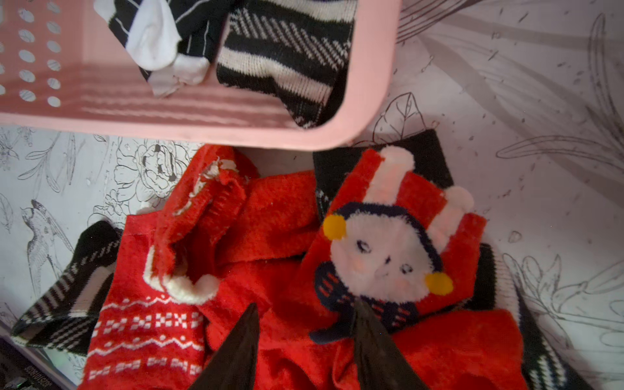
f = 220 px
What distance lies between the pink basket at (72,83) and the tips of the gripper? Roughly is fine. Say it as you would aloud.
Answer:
Twenty-nine centimetres.
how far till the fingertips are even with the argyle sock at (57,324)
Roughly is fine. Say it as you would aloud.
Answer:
Four centimetres.
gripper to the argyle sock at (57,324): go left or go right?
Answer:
Left.
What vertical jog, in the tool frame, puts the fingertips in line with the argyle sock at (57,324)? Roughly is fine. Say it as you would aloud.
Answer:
Down: six centimetres.
